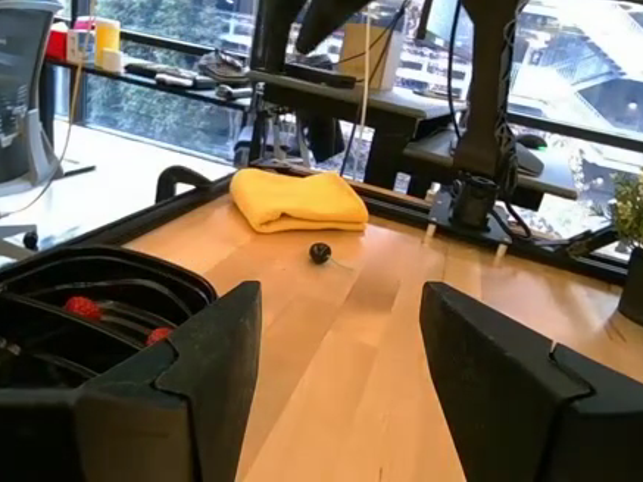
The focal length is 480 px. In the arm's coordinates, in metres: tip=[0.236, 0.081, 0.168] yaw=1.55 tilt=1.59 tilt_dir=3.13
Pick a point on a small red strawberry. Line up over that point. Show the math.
Small red strawberry: pixel (77, 303)
Where the gripper would land: below the picture
Error right in the picture ≈ -0.155 m
Error up in the picture ≈ 0.220 m
Picture right, in the arm's axes = (cos(yaw), sin(yaw)) = (cos(1.55), sin(1.55)) = (0.021, 1.000)
Picture up, in the arm's axes = (-sin(yaw), cos(yaw)) = (-1.000, 0.021)
Move = error right * picture right + error up * picture up = -0.155 * (0.021, 1.000) + 0.220 * (-1.000, 0.021) = (-0.223, -0.150) m
Target = tip + move = (0.236, 0.081) + (-0.223, -0.150) = (0.013, -0.069) m
Distance to move = sqrt((-0.223)^2 + (-0.150)^2) = 0.269 m
Lined up to begin with (within 0.02 m)? 0.269 >= 0.02, so no
